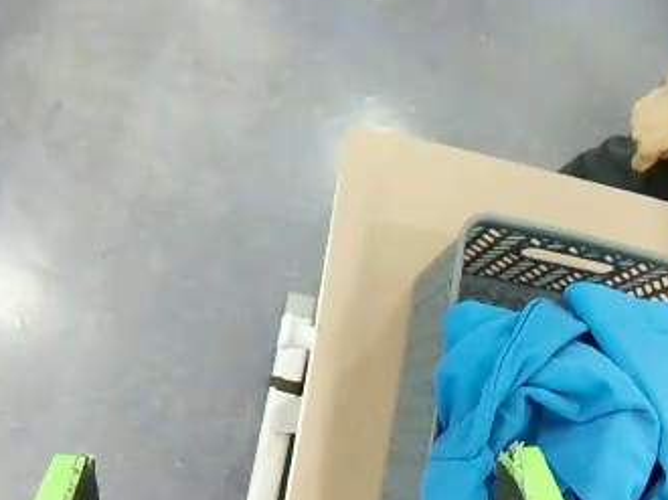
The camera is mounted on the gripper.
Need depth of the spot at x=300, y=130 from the camera. (Unit: cm) Just the number.
157
Depth to the spot at x=567, y=243, please. (Unit: cm) Just the number.
54
Would you say the spot at x=306, y=440 lies more than 30 cm from where the camera is? Reply YES or NO.
YES.
I need the actual distance from the spot at x=306, y=440 to the spot at x=428, y=39, not the on-screen one. (Unit: cm) Just the number.
132
Checking: how far is the spot at x=428, y=39 from my camera right now, in cm? Just the number.
170
Compute the norm of the vector from the spot at x=23, y=154 to the spot at x=377, y=452. (Unit: cm) Just the number.
115
The spot at x=23, y=154 — depth, in cm? Just the number.
143
Determine whether the spot at x=377, y=452 or the spot at x=328, y=53 is closer to the camera.
spot at x=377, y=452
